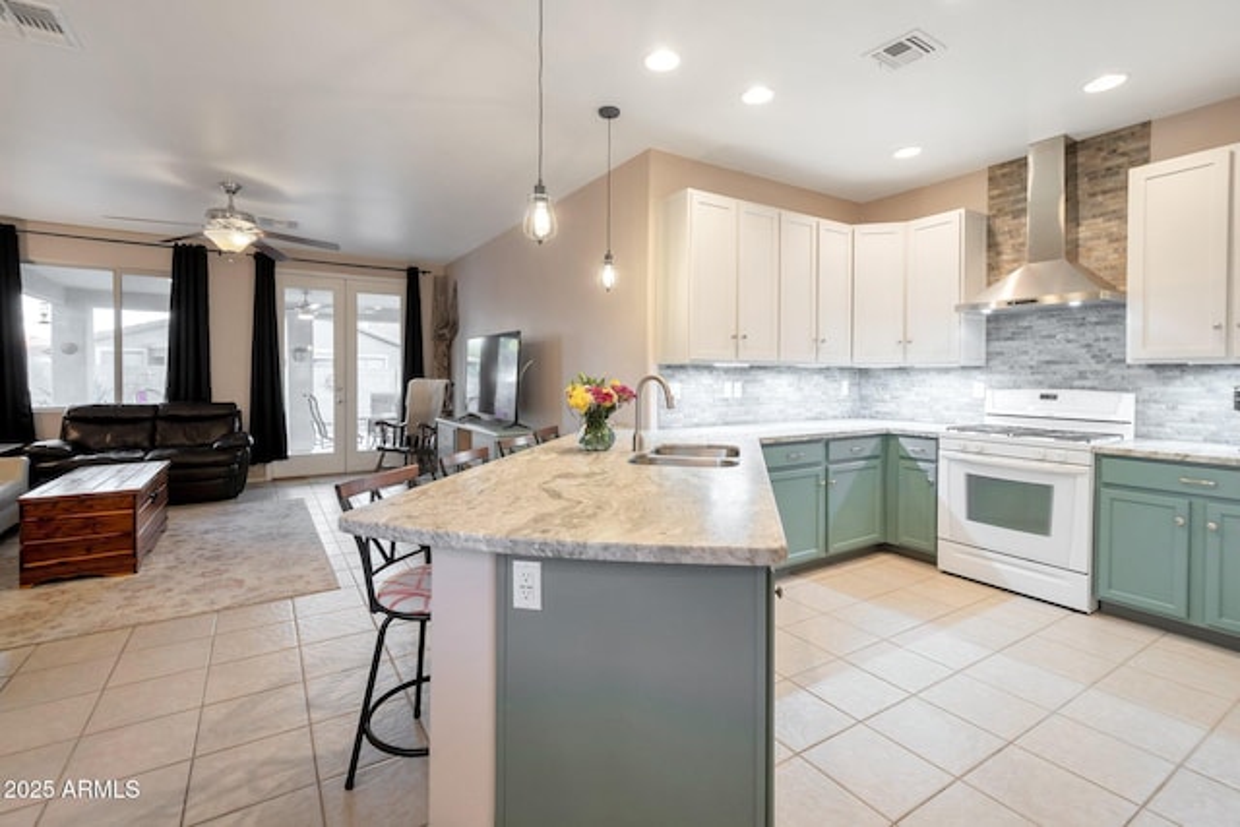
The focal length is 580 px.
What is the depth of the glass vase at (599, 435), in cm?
286.9
